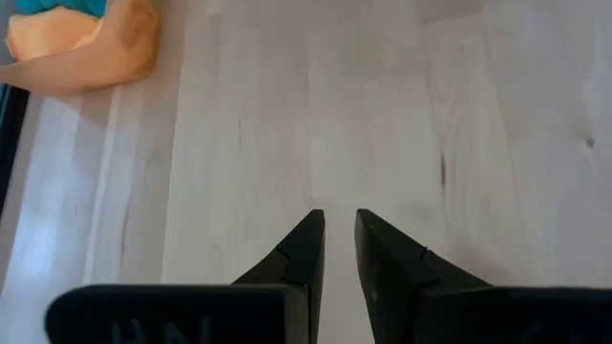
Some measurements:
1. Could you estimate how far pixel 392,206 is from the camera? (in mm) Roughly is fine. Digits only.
224
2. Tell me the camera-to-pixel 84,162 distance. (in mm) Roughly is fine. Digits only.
336
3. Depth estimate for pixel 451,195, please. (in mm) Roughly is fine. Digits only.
213
